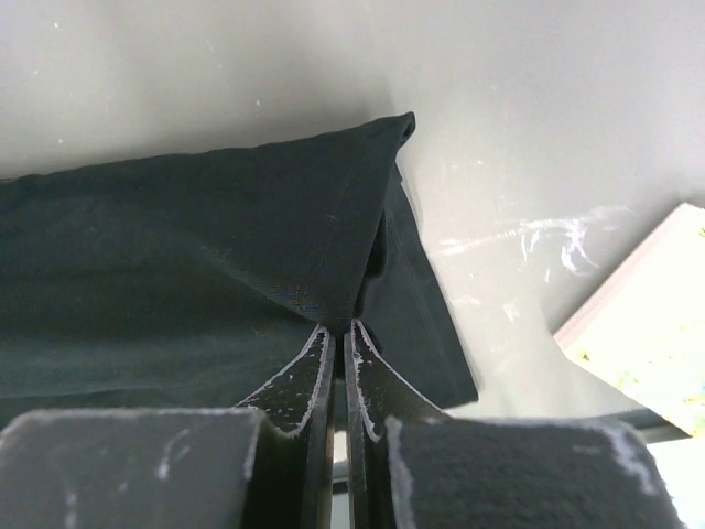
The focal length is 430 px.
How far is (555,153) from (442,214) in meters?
0.086

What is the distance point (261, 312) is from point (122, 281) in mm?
107

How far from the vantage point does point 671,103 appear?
0.274 metres

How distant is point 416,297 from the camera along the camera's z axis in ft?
1.124

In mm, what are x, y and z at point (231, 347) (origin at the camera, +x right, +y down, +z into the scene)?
(-85, 56, 304)

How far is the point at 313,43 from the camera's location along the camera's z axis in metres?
0.286

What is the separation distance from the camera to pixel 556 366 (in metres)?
0.354

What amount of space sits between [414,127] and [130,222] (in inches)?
8.27

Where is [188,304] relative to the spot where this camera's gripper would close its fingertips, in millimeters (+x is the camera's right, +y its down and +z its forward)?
(-112, 6, 155)

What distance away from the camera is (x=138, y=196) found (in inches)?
12.02

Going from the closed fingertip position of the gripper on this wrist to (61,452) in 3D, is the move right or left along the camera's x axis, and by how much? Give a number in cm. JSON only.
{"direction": "left", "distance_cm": 1.8}

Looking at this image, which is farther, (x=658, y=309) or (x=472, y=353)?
(x=472, y=353)

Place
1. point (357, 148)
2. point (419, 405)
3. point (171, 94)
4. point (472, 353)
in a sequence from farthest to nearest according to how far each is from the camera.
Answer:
1. point (472, 353)
2. point (171, 94)
3. point (357, 148)
4. point (419, 405)

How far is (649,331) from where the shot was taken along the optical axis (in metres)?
0.305

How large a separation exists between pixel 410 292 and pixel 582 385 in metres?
0.167

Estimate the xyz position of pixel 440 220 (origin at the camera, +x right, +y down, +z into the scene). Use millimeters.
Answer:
(65, -35, 321)

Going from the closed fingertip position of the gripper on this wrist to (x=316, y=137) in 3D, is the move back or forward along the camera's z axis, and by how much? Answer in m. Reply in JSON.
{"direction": "forward", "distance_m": 0.147}

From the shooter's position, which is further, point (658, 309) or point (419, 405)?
point (658, 309)

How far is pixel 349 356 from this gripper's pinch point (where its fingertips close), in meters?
0.042

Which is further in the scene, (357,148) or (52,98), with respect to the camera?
(52,98)

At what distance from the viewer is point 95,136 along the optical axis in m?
0.327

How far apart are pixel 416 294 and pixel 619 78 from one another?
0.650ft

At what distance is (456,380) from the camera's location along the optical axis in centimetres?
36.7

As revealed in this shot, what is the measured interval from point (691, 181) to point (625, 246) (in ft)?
0.189

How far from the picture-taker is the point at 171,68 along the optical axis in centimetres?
30.2

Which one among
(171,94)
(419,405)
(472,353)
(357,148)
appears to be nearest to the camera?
(419,405)

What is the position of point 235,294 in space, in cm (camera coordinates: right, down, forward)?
(-8.1, 1.8, 29.8)
